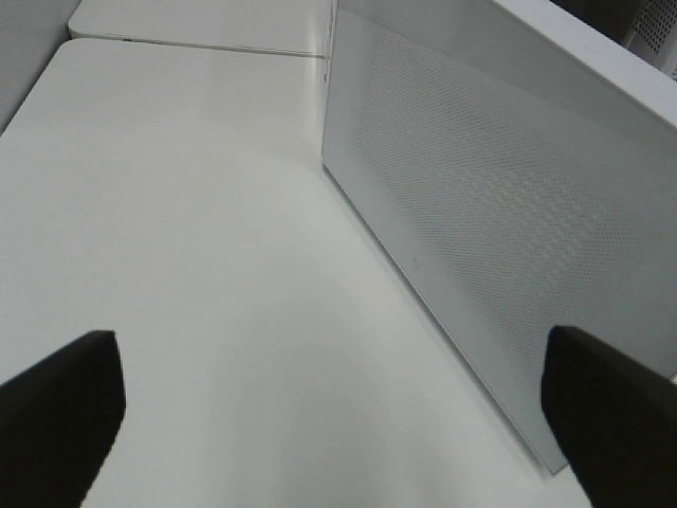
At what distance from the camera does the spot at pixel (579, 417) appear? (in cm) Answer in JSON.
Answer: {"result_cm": 10.7}
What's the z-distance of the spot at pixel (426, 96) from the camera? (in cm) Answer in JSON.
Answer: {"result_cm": 33.9}
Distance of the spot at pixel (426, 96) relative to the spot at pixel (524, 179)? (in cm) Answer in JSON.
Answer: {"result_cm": 9.2}
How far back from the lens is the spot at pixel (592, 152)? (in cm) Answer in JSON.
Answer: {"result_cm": 23.7}
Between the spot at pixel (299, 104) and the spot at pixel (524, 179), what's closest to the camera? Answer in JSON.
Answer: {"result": "spot at pixel (524, 179)"}
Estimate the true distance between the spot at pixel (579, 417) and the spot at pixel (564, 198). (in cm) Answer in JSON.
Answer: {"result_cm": 17.5}
